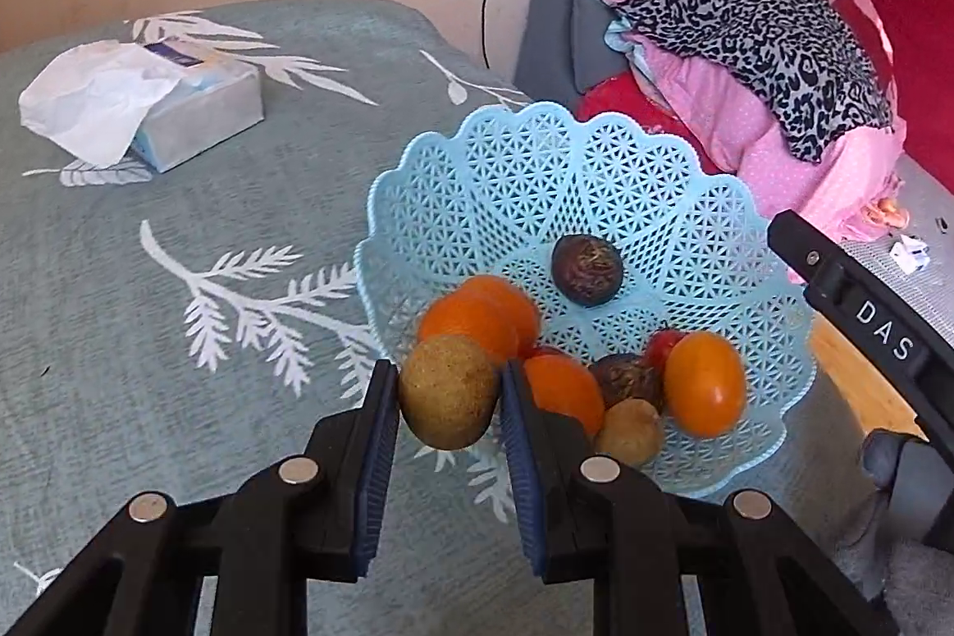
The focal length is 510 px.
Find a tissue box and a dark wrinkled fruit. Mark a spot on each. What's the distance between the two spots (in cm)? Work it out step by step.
Tissue box: pixel (191, 107), depth ≈ 28.2 cm
Dark wrinkled fruit: pixel (586, 269), depth ≈ 24.5 cm
Gap in the image plane ≈ 25.2 cm
Depth gap = 28.2 - 24.5 = 3.7 cm
Straight-line distance = sqrt(gap in the image plane^2 + depth gap^2) = sqrt(25.2^2 + 3.7^2) = 25.5 cm
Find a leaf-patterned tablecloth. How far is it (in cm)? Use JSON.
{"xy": [43, 320], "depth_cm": 19.6}
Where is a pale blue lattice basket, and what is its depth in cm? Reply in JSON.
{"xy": [454, 195], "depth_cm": 26.8}
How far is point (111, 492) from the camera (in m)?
0.15
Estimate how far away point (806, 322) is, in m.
0.19
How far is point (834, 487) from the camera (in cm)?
18.1
